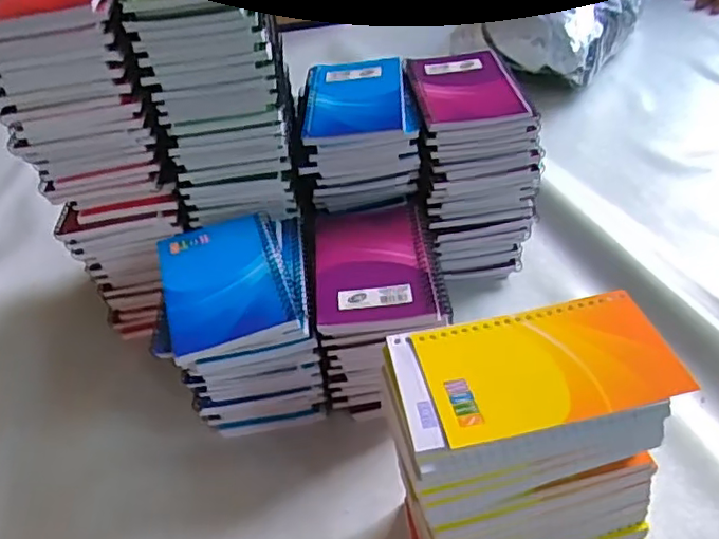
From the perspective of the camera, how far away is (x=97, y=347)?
600 mm

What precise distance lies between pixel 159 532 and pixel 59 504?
0.260 ft

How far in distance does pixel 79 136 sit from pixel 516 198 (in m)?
0.350

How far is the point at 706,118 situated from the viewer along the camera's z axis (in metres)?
0.813

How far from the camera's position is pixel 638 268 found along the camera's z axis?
0.593 metres

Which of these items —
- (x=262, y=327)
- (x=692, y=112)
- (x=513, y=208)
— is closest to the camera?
(x=262, y=327)

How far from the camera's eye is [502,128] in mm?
518

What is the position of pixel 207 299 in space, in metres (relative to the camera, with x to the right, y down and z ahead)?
(-0.105, 0.021, 0.456)

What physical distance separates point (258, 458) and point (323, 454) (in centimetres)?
4.9

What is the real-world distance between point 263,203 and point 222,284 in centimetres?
9.6

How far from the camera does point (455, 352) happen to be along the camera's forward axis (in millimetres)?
355

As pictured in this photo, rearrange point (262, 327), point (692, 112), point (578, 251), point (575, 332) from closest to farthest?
1. point (575, 332)
2. point (262, 327)
3. point (578, 251)
4. point (692, 112)

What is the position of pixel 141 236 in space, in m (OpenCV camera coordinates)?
(-0.181, -0.028, 0.550)

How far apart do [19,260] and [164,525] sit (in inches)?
16.22

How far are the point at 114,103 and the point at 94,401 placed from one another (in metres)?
0.243

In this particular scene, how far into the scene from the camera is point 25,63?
0.457 meters

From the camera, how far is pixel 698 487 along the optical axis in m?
0.432

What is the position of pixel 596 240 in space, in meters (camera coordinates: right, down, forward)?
(0.234, -0.029, 0.636)

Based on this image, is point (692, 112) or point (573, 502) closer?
point (573, 502)

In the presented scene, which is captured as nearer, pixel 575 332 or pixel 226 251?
pixel 575 332

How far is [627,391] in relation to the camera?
0.321 m

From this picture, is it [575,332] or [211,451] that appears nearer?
[575,332]

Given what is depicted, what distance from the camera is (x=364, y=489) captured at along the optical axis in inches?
17.97
